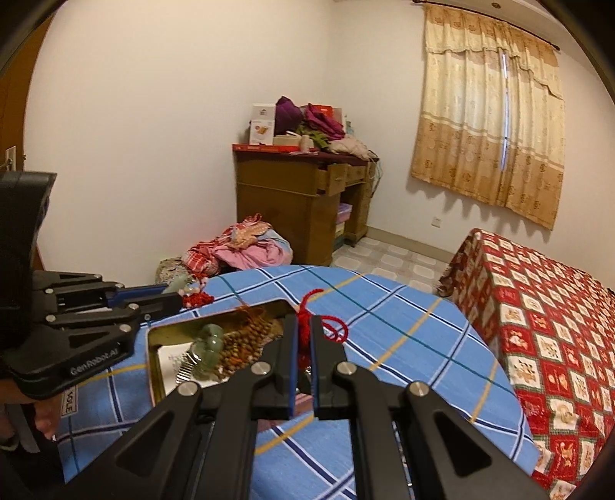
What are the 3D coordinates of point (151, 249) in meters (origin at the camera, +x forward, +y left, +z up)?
(1.051, 0.771, 0.066)

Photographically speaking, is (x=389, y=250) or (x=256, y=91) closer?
(x=256, y=91)

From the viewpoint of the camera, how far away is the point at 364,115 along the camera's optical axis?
1.820m

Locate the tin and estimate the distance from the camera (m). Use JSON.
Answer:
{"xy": [153, 346], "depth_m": 0.244}

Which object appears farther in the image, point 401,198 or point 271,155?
point 401,198

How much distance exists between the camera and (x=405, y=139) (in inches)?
68.12

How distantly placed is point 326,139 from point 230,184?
2.286ft

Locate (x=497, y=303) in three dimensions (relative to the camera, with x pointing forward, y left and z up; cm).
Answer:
(44.9, -51.5, -10.8)

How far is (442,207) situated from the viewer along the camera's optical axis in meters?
1.797

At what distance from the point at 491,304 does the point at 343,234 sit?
160.1cm

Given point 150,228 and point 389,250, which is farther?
point 389,250

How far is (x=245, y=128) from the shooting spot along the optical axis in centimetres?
129.0

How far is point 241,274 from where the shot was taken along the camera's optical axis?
1.443 ft

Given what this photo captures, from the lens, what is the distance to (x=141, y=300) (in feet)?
0.449

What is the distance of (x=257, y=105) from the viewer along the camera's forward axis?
43.87 inches

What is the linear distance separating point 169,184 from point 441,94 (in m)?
2.133

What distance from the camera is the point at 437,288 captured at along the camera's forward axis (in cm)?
153.8

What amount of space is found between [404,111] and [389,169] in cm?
57.5

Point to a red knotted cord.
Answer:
(305, 318)
